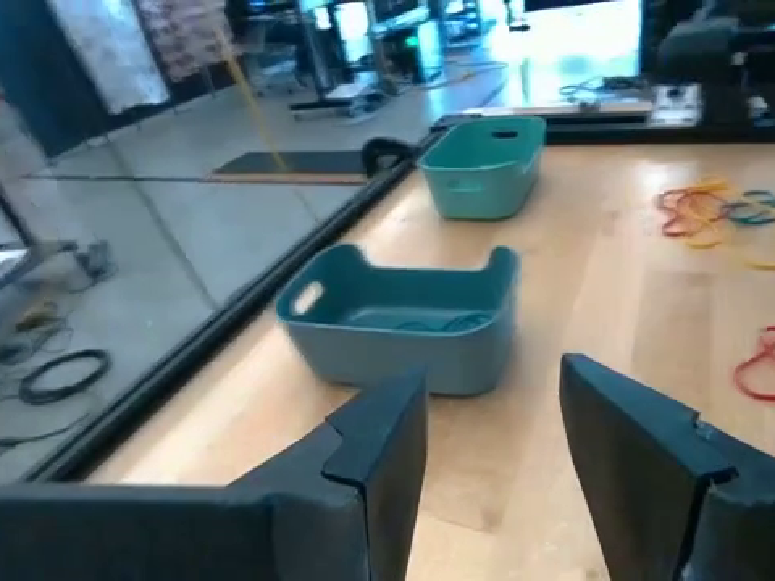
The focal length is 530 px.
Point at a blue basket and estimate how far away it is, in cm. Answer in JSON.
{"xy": [381, 344], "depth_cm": 30.6}
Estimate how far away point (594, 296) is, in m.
0.396
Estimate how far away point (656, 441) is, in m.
0.068
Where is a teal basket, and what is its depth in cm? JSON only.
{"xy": [485, 171], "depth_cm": 48.7}
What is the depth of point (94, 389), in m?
1.795
